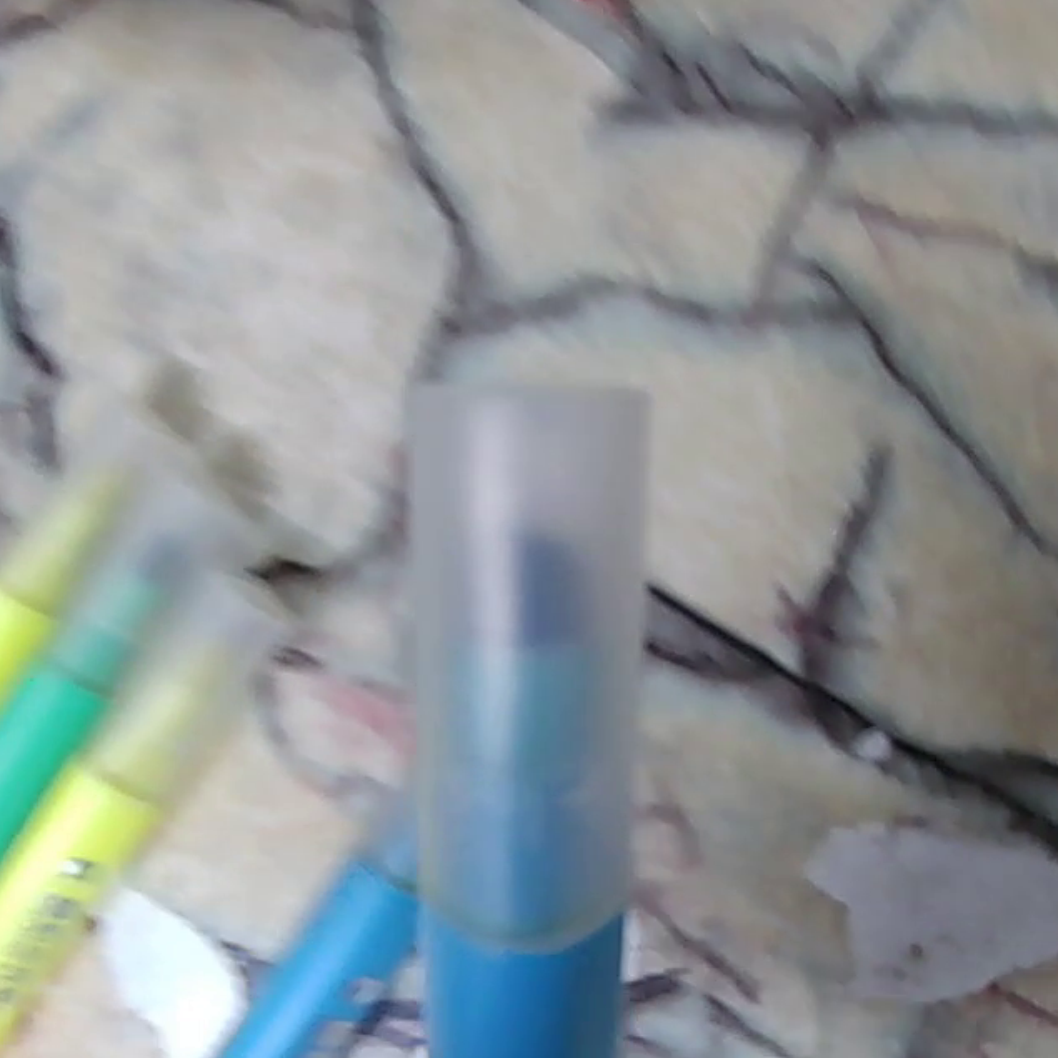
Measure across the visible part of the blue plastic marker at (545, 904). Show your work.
True span: about 1.3 cm
Edges: (423, 903), (623, 906)
Span in the image = sqrt((623 - 423)^2 + (906 - 903)^2) = 200 px
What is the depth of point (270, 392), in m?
0.168
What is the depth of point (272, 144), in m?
0.173
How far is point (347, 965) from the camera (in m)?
0.141
